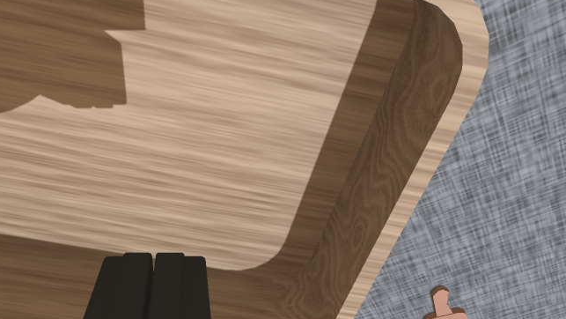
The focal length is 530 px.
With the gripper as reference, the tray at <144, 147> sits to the left.
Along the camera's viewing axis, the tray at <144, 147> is 8.3 inches out.
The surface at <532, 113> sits 6.5 inches from the gripper's fingertips.
